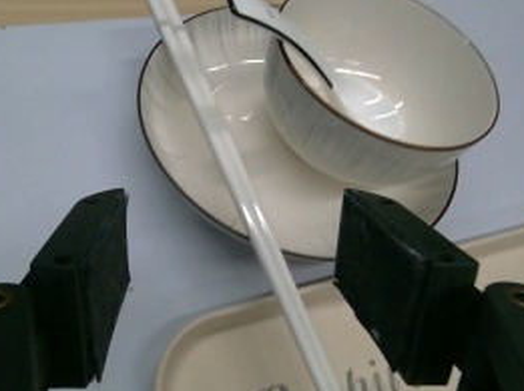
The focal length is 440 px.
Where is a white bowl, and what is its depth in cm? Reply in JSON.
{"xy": [412, 69], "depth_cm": 24.4}
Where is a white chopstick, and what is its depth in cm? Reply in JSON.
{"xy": [167, 17], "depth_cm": 24.6}
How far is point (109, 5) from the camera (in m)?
0.33
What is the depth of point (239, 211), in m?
0.20
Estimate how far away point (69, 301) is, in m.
0.08
